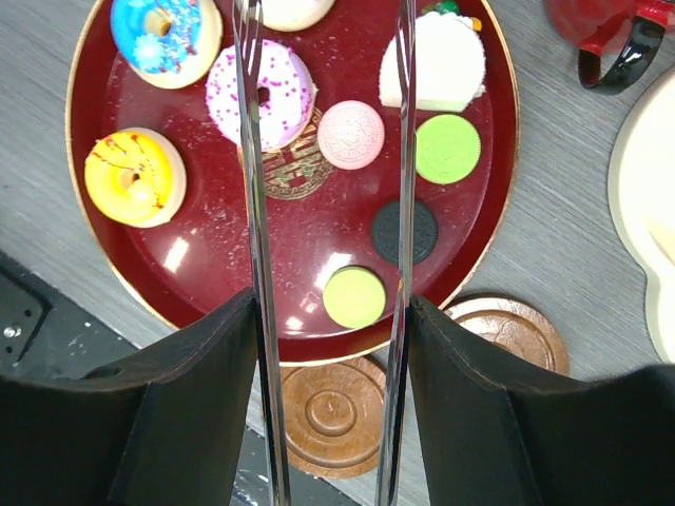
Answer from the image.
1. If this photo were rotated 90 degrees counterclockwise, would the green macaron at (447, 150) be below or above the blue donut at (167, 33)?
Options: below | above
above
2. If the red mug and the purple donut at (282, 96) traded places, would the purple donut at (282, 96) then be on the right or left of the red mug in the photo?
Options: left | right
right
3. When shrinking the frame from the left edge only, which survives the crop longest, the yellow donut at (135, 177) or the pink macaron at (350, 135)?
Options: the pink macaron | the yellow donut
the pink macaron
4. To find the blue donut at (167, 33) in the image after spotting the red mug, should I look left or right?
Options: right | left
left
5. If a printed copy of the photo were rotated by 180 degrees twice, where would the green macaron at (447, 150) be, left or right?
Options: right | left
right
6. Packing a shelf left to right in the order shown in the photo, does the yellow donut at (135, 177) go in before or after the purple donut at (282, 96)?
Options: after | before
before
